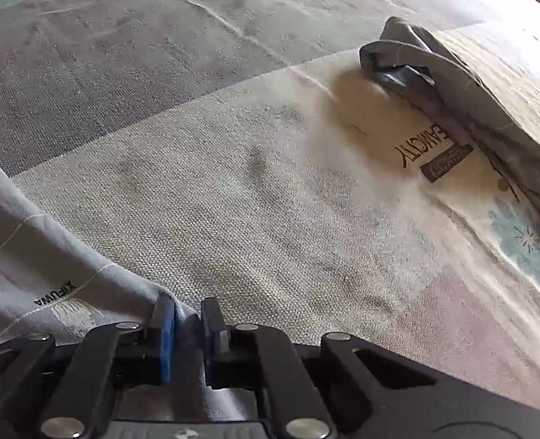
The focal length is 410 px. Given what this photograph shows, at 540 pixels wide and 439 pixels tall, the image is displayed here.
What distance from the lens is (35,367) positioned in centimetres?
7.1

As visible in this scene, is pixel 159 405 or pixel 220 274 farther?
pixel 220 274

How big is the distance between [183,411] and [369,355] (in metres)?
0.076

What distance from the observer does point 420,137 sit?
280mm

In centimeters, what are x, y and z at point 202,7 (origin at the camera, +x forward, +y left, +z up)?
(33.6, 5.4, 19.1)

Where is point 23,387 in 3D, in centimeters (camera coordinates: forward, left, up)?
(6.3, 4.4, -3.2)

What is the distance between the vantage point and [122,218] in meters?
0.187

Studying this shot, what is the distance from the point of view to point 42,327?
0.136m

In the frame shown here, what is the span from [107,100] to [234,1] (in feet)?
0.634

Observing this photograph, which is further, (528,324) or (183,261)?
(528,324)

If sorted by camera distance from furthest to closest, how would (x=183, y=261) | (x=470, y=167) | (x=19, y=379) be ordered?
(x=470, y=167) > (x=183, y=261) > (x=19, y=379)

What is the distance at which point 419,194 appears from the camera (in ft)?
0.797

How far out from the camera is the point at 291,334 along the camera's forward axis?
6.71 inches

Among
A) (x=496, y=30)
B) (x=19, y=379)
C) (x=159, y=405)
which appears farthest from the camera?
(x=496, y=30)

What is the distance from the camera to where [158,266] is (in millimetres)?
176

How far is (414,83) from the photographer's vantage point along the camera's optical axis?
1.010ft

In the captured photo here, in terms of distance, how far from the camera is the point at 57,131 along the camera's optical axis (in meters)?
0.213

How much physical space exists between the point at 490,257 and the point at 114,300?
21.1 cm

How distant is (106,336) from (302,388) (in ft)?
0.156

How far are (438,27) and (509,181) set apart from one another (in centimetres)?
25.6

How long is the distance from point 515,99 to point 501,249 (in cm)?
23.4

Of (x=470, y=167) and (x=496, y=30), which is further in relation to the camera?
(x=496, y=30)

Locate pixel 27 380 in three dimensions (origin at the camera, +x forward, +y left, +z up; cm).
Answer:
(6.5, 4.5, -3.2)
